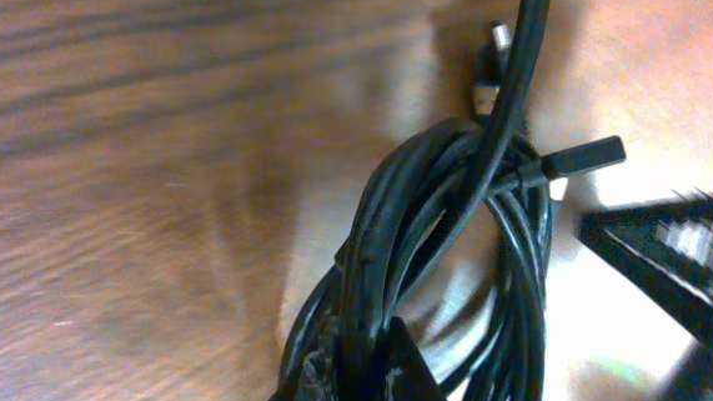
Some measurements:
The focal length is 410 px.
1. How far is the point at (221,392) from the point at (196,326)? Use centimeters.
2.4 centimeters
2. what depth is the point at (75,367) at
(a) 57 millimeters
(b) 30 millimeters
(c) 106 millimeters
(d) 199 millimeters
(c) 106 millimeters
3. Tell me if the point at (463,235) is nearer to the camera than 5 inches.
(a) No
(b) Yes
(a) No
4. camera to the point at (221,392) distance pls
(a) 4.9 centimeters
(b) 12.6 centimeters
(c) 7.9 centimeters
(b) 12.6 centimeters
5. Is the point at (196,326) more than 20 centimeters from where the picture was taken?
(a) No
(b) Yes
(a) No
